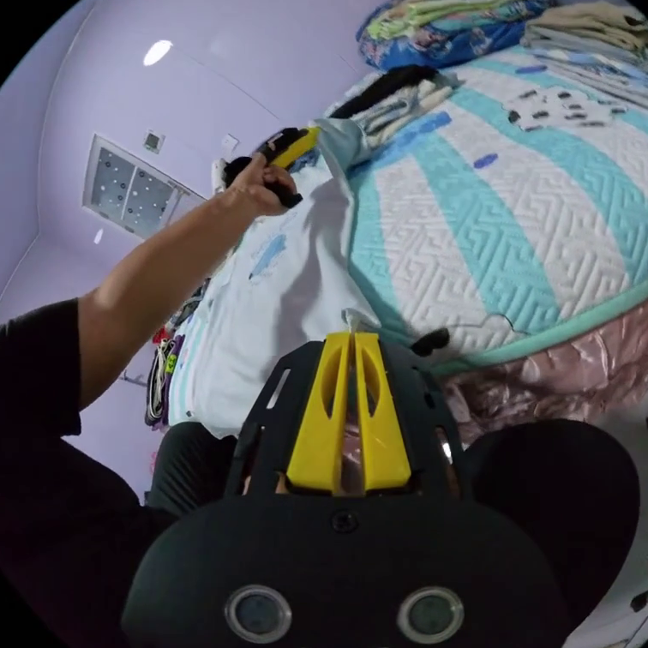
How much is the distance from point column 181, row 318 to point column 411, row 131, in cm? My estimate is 121.1 centimeters.
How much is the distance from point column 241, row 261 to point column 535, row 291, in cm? My estimate is 80.6 centimeters.
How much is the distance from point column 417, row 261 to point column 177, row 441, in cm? My estimate is 66.6 centimeters.
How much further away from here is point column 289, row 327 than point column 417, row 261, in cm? 13.1 centimeters, approximately.
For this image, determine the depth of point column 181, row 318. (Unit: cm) Estimated at 112.3 centimeters.
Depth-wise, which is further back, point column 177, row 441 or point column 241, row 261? Point column 241, row 261 is the farther one.
